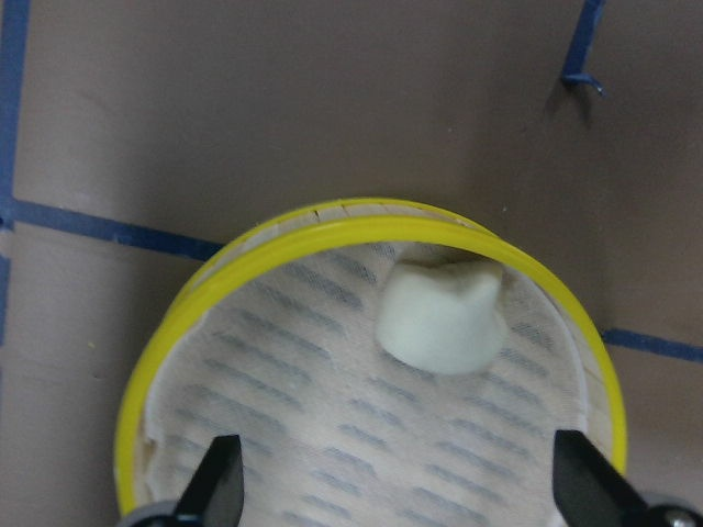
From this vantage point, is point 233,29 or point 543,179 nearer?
point 233,29

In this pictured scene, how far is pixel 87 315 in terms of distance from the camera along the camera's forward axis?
246 mm

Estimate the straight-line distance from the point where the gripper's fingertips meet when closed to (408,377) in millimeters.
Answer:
87

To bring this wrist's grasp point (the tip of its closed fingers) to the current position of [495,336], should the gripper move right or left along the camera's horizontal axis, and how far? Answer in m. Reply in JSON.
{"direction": "right", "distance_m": 0.056}

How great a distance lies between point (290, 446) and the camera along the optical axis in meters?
0.25

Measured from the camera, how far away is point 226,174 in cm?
23.9

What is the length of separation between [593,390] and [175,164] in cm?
22.1

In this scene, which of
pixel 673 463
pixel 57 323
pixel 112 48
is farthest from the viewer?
pixel 673 463

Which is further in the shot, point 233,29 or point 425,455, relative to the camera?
point 425,455

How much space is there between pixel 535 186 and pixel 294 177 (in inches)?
4.81

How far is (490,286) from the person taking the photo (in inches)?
9.32

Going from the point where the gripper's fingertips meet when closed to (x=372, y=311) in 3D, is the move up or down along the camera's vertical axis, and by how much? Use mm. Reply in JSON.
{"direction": "up", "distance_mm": 36}

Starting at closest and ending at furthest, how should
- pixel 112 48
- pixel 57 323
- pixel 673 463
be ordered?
pixel 112 48 → pixel 57 323 → pixel 673 463

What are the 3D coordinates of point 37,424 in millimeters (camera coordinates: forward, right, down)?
(256, -159, 80)

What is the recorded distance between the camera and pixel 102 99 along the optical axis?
22.4 cm

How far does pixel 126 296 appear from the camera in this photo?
246 millimetres

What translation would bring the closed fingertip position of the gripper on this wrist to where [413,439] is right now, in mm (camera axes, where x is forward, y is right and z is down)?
(94, 17, 30)

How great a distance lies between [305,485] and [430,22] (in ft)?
0.75

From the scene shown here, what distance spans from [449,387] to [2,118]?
0.777ft

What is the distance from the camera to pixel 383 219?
0.642 feet

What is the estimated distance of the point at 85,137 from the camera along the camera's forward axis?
0.23m

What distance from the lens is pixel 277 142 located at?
0.24 metres

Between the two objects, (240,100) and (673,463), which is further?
(673,463)

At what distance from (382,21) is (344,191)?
7.9cm

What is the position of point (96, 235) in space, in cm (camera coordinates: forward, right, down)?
(23.7, -12.0, -1.4)

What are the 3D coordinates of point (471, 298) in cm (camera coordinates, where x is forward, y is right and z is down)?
(23.9, 5.5, 1.5)

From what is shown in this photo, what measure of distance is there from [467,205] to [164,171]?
147mm
